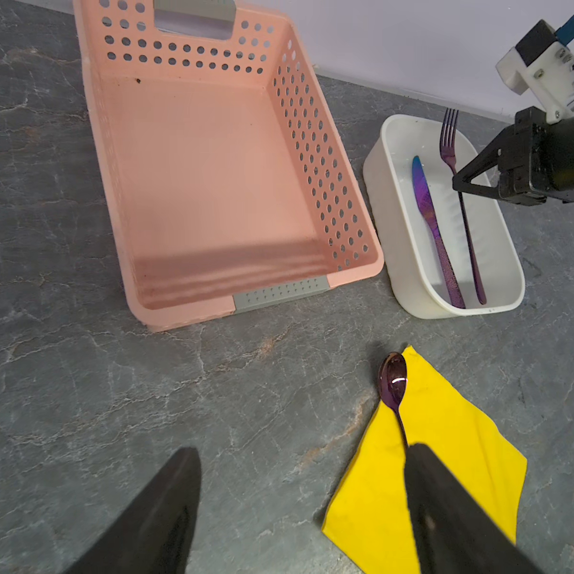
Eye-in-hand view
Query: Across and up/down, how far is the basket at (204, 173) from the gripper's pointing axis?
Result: 3.8 inches to the left / 1.2 inches up
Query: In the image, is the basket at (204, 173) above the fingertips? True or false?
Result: true
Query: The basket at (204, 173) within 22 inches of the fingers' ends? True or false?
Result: true
